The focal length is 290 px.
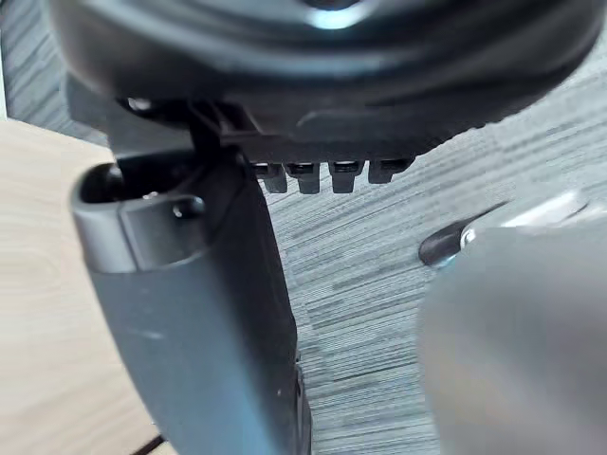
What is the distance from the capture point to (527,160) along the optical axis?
51.1 cm

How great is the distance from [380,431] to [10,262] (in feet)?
2.20

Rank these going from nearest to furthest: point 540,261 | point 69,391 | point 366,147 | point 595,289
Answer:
point 366,147, point 595,289, point 540,261, point 69,391

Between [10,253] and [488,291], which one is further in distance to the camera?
[10,253]

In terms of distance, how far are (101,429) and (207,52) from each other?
0.43 meters

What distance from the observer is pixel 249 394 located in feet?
0.20

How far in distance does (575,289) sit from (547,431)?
75 mm

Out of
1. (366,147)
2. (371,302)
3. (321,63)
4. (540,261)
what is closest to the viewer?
(321,63)

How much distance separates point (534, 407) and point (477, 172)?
1.683 feet

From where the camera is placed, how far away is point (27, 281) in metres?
0.32

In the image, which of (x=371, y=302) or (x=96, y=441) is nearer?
(x=96, y=441)

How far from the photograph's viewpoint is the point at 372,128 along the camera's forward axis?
0.06 metres

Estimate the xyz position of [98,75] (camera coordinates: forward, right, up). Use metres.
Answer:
(0.044, -0.033, 0.024)

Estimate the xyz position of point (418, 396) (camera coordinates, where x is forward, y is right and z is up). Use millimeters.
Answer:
(566, 215, -328)

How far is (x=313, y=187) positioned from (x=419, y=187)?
0.48m

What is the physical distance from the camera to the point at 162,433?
0.218 feet

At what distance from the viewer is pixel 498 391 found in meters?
0.12

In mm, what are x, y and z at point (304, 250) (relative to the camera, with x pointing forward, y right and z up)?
(658, -11, -45)

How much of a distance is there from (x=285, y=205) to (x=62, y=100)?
0.96 m

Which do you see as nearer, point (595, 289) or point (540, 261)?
point (595, 289)

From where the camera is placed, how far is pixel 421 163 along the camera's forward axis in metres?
0.57

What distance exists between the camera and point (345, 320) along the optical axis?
621 mm

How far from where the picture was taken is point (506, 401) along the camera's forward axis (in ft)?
0.39
